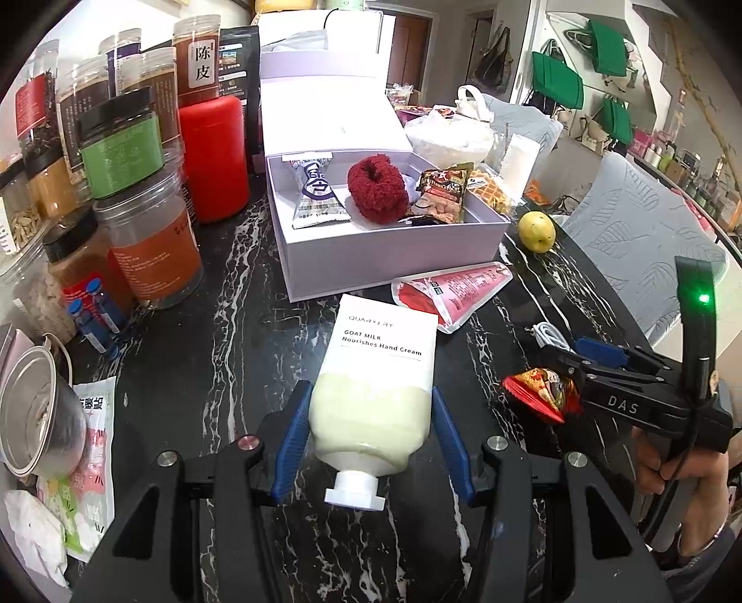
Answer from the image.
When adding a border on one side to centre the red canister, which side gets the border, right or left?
Left
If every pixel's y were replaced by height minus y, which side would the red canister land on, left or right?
Left
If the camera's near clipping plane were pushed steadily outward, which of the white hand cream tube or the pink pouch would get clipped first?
The white hand cream tube
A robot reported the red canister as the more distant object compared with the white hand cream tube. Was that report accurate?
Yes
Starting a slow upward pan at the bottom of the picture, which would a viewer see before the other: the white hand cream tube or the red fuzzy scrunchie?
The white hand cream tube
